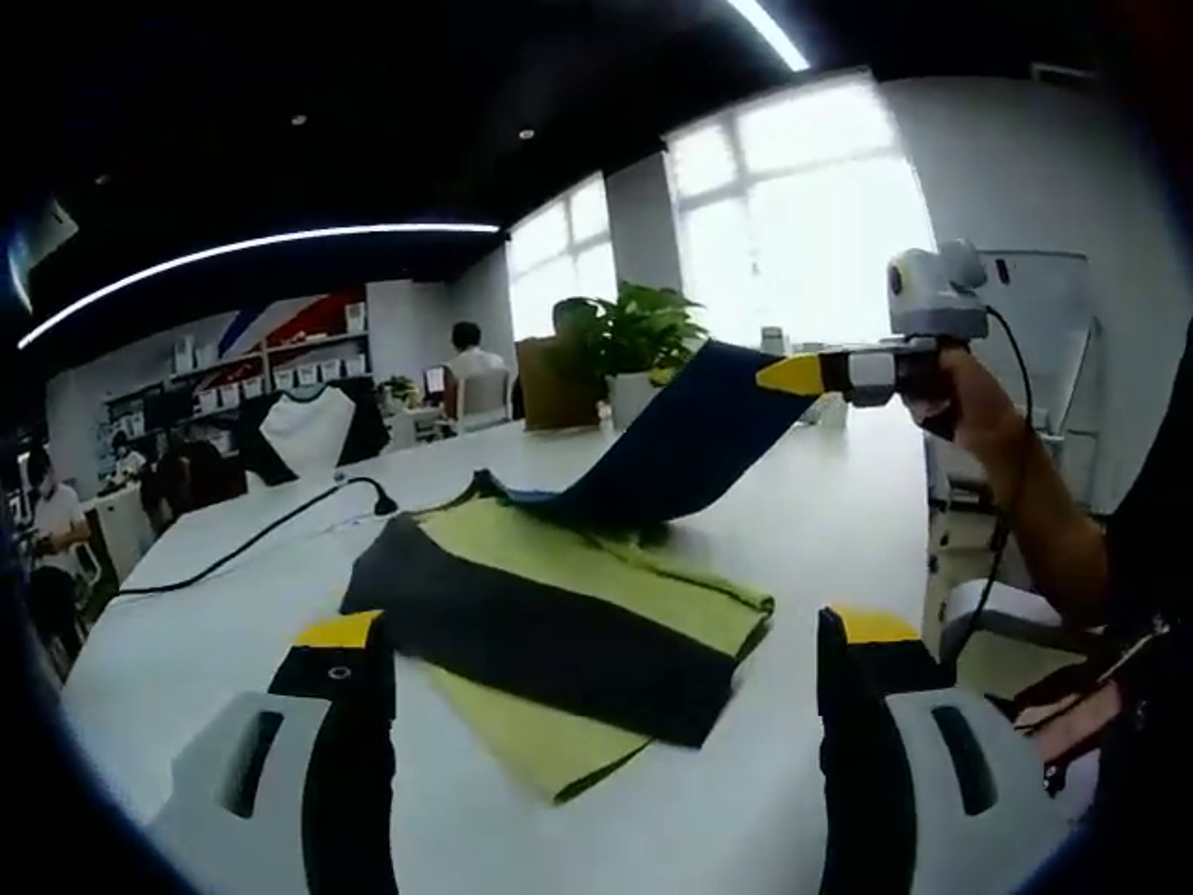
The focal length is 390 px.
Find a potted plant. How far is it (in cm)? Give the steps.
Pixel: (630, 344)
Opposite edges: (595, 377), (674, 290)
Size in the image = √((674 − 595)² + (377 − 290)²) = 118 px
True size ≈ 29.1 cm
Distance = focal length × true size / size in the image = 390 × 29.1 / 118 = 96.2 cm
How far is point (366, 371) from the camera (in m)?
4.230
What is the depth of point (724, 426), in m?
0.284
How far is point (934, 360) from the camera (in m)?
0.182
